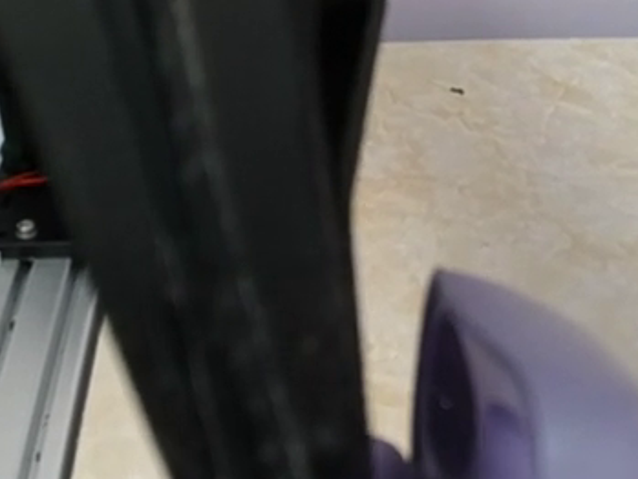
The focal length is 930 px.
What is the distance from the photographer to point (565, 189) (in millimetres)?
565

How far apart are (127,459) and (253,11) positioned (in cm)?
36.4

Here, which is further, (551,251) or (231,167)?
(551,251)

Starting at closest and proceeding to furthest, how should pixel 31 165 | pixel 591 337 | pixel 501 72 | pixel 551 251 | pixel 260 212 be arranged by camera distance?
pixel 260 212, pixel 591 337, pixel 551 251, pixel 31 165, pixel 501 72

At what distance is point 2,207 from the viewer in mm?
531

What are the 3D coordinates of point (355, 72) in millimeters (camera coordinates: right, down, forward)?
(4, -18, 101)

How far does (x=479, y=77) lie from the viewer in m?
0.688

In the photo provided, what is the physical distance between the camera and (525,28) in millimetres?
793

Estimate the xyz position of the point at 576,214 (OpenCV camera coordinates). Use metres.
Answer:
(0.152, -0.014, 0.542)

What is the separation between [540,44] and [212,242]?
721 mm

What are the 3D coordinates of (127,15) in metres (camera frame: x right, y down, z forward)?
(-0.012, -0.014, 0.058)

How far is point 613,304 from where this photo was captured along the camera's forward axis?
47.7 cm

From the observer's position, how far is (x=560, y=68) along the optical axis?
699 mm

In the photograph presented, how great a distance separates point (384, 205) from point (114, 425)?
21.8cm

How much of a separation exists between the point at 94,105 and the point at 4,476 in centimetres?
36.5

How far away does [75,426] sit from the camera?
16.30 inches

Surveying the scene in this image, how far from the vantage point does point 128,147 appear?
5.9 cm

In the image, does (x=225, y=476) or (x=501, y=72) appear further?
(x=501, y=72)

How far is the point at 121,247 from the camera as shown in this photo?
5.9 centimetres

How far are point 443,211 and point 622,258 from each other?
0.107 m

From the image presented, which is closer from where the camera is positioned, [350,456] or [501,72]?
[350,456]

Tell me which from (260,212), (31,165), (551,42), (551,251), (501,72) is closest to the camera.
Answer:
(260,212)
